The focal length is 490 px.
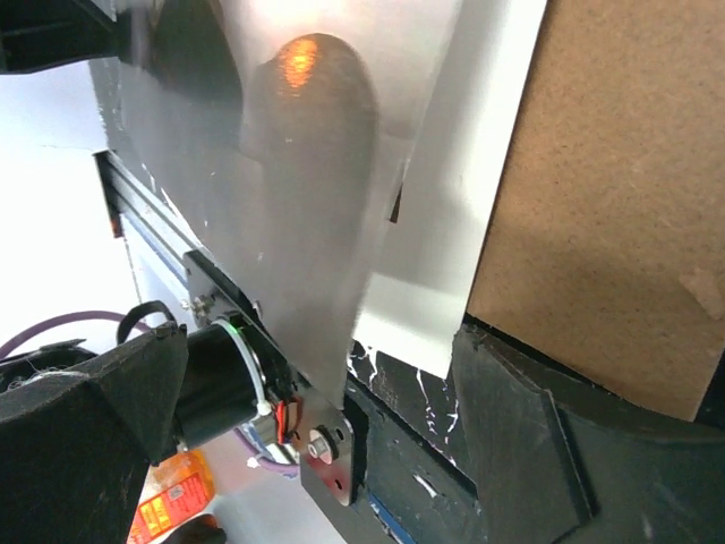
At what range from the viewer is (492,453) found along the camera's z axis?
0.113 metres

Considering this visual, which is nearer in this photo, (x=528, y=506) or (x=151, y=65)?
(x=528, y=506)

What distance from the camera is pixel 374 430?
224 millimetres

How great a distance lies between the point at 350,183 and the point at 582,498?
0.119 metres

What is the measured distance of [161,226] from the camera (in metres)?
0.404

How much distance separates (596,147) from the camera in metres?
0.103

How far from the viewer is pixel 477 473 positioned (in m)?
0.125

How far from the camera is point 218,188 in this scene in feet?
0.861

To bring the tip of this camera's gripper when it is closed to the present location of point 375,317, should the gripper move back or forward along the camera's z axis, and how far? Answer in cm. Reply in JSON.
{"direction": "forward", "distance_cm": 3.6}

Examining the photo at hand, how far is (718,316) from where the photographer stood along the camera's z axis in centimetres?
9.5

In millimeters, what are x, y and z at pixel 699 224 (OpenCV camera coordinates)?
(62, -9, 93)

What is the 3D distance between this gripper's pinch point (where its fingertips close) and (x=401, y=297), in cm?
3.5

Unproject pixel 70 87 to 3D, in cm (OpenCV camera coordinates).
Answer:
(-26.4, -16.6, 43.0)

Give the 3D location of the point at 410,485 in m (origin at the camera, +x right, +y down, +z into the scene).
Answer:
(0.021, 0.093, 0.212)

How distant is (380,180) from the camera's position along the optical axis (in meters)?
0.155

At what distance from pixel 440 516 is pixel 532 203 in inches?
5.59

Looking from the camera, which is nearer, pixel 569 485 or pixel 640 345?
pixel 569 485

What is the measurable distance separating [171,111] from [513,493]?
0.270m

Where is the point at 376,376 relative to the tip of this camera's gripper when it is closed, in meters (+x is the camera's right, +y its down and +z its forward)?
(0.020, 0.024, 0.052)

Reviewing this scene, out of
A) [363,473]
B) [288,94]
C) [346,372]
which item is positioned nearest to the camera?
[288,94]

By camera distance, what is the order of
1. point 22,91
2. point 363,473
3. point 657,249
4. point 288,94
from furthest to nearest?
point 22,91 > point 363,473 > point 288,94 > point 657,249

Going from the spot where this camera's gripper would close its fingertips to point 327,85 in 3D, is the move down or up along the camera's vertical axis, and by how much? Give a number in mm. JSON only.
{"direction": "up", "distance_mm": 79}

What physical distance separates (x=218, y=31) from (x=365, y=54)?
0.324ft

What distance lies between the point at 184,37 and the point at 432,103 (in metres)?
0.165

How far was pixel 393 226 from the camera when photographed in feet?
0.523

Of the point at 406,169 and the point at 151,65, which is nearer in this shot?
the point at 406,169

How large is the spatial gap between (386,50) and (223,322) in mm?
198
